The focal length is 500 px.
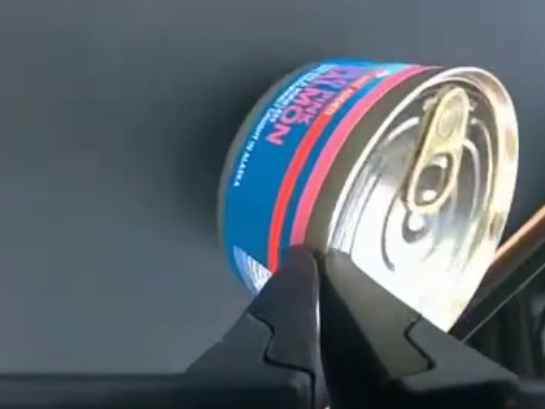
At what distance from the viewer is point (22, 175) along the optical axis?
0.143 m

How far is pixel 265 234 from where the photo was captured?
4.82 inches

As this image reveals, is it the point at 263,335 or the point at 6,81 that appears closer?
the point at 263,335

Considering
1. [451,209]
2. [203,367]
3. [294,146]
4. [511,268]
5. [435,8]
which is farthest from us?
[511,268]

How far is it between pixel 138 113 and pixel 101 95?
0.039 feet

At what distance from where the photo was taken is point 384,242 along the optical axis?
0.430 ft

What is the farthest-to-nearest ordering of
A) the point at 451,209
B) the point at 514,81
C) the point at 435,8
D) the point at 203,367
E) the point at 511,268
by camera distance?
the point at 511,268, the point at 514,81, the point at 435,8, the point at 451,209, the point at 203,367

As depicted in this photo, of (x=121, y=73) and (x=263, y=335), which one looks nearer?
(x=263, y=335)

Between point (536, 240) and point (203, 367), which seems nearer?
point (203, 367)

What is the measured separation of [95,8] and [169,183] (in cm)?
5.6

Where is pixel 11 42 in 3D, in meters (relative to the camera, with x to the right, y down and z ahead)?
(-0.068, -0.043, 0.130)

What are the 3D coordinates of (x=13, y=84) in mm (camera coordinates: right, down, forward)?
(-70, -32, 134)

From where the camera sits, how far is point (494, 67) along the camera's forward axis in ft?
0.671

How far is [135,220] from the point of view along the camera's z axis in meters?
0.162

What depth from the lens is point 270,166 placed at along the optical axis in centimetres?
12.4

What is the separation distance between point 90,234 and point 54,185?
1.9cm

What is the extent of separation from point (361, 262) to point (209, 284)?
0.073m

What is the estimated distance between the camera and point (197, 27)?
0.149m

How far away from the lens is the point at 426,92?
118 millimetres

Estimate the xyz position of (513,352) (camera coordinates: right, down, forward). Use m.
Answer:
(0.113, 0.069, 0.238)

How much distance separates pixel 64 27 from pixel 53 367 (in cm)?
10.7

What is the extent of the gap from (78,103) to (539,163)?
0.205m

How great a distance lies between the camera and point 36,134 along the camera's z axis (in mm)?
140
